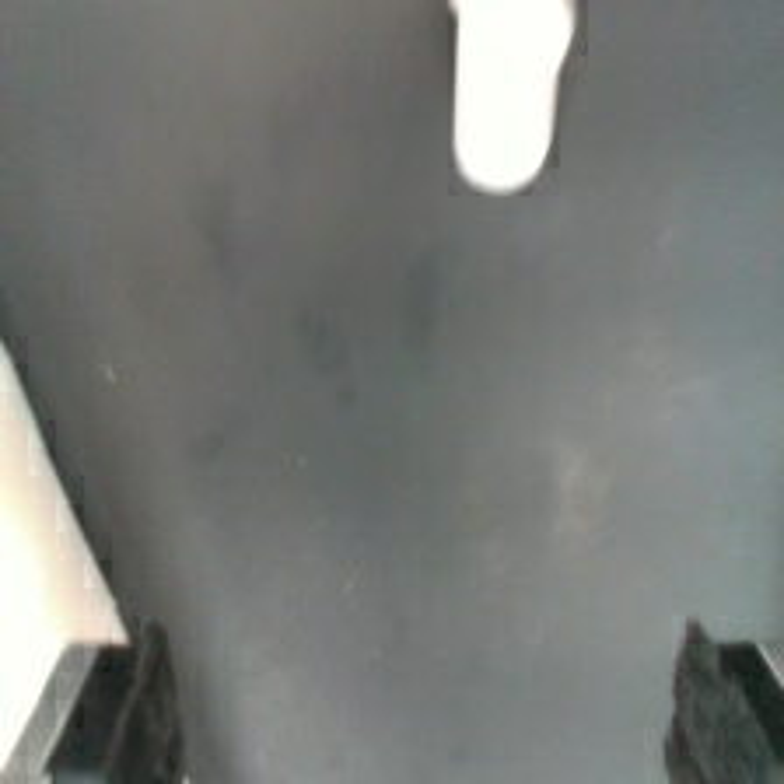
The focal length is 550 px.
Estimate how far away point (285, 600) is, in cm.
17.0
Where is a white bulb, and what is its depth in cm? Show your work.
Location: (509, 54)
Edge pixels: (456, 98), (554, 98)
Apparent size = 554 - 456 = 98 px
Actual size: about 2.0 cm
Depth = focal length * actual size / apparent size = 550 * 2.0 / 98 = 11.2 cm
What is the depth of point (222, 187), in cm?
14.0
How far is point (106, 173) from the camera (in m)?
0.14
